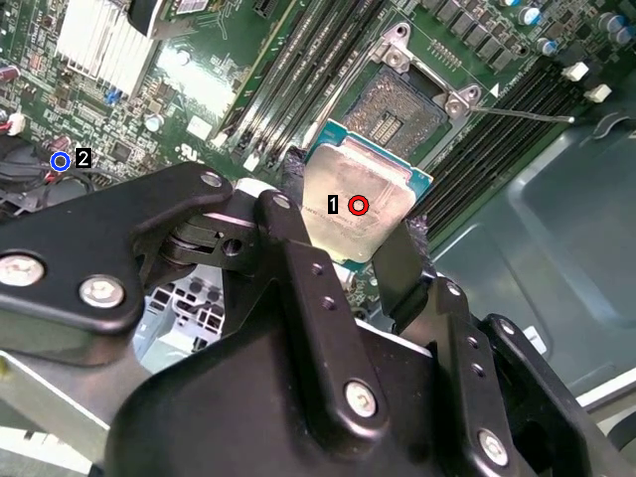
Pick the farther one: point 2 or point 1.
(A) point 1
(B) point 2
B
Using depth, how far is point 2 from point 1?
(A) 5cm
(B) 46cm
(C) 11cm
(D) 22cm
D
